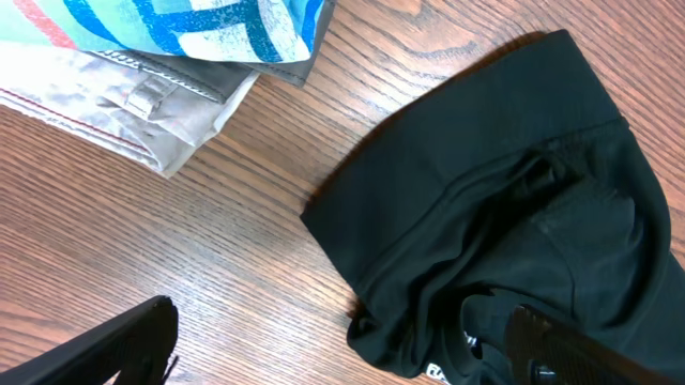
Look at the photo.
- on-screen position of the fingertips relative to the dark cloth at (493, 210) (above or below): below
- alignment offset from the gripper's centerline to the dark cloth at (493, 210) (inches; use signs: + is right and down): [+3.6, +1.2]
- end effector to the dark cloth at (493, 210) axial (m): 0.116
